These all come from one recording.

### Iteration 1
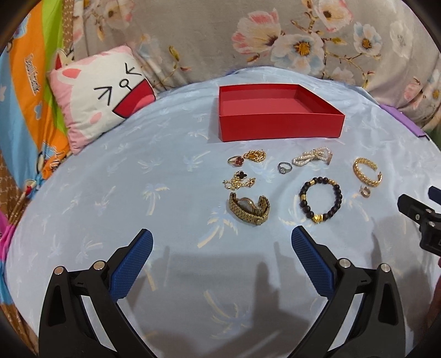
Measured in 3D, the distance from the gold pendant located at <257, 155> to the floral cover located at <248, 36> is 49 cm.
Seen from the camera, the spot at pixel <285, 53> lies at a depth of 46 cm.

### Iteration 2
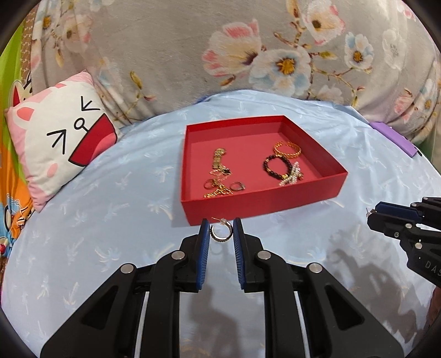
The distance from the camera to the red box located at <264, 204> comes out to 21 cm.

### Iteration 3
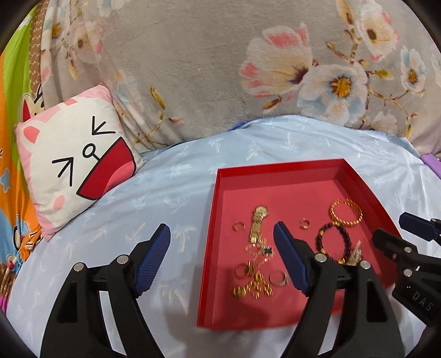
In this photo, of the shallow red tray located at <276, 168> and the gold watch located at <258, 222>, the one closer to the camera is the gold watch.
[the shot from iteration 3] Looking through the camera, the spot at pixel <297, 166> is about 27 cm away.
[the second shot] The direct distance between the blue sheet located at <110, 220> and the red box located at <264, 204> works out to 24 cm.
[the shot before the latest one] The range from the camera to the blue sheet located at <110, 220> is 23 cm.
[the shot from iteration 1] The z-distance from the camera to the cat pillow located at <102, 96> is 37 cm.
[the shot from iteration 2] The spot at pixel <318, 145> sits 27 cm from the camera.
